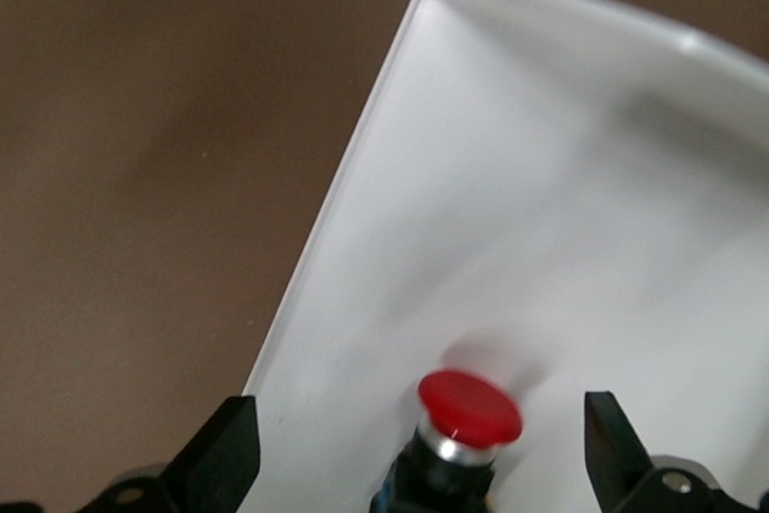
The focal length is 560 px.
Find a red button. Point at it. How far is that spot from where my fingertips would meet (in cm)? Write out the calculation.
Where the fingertips would meet: at (421, 403), depth ≈ 16.4 cm
Red button: at (472, 413), depth ≈ 18.8 cm
Forward = object depth - fingertip depth = 18.8 - 16.4 = 2.4 cm
Right of the fingertips ≈ 1.6 cm
Down from the fingertips ≈ 1.2 cm
Straight-line distance = √(forward² + right² + down²) = √(2.4² + 1.6² + 1.2²) = 3.1 cm
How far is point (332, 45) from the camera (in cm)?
33.7
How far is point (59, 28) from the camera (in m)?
0.326
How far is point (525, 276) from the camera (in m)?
0.213
